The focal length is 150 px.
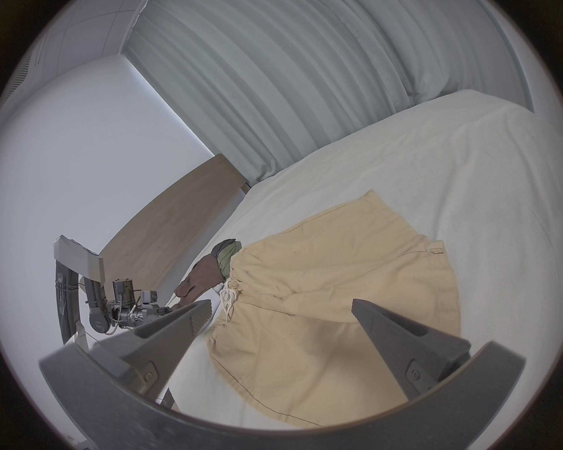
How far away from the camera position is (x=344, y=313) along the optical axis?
17.3 cm

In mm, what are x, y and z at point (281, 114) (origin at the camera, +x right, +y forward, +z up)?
(5, 957, 808)

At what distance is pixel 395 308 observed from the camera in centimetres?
13.9

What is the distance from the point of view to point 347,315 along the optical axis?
0.564 feet

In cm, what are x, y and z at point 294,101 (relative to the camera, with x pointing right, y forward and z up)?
(9.3, 87.7, 86.4)

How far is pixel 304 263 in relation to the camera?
311mm

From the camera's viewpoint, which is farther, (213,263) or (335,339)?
(213,263)

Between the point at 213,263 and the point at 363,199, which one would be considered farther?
the point at 213,263

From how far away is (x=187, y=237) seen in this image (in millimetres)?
949

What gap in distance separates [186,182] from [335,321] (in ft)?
4.207

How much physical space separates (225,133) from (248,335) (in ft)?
4.694

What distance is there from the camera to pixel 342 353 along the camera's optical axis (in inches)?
5.93

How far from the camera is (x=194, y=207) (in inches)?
41.30

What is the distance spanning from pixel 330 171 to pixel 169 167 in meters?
1.224

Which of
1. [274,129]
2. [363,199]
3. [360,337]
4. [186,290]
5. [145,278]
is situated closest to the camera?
[360,337]

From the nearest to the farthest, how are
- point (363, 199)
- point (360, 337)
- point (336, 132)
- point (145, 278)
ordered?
point (360, 337) < point (363, 199) < point (145, 278) < point (336, 132)

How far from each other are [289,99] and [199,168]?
2.937 ft

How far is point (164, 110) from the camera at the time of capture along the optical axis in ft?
3.372

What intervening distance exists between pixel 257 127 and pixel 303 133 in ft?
1.244

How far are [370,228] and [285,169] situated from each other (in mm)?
1057

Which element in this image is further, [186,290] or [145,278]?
[145,278]

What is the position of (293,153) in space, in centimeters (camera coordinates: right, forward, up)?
(10.5, 117.6, 59.1)

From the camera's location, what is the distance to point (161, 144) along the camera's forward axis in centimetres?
99.2
